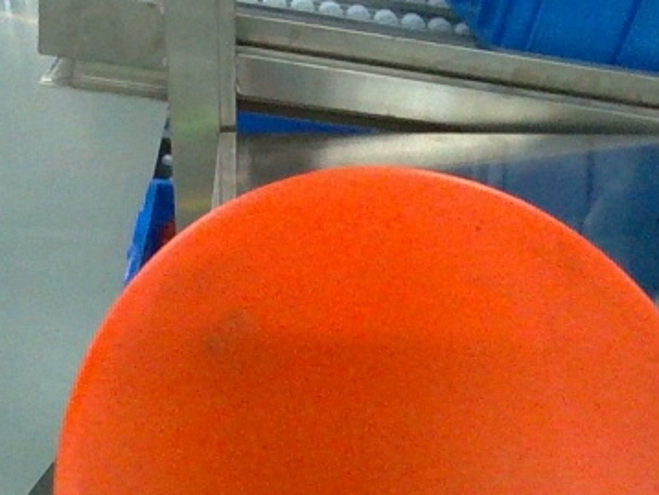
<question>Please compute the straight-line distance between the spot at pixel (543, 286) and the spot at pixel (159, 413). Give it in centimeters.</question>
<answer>That's roughly 4 centimeters.</answer>
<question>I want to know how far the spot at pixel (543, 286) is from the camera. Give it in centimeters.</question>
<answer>Depth: 7 centimeters.</answer>
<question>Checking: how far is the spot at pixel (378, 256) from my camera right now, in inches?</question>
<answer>About 3 inches from the camera.</answer>
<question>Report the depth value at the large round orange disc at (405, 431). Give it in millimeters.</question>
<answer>It's roughly 66 millimeters from the lens.</answer>
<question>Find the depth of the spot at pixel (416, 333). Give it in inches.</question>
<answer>Estimated at 3 inches.</answer>
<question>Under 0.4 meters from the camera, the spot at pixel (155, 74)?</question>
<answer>no</answer>
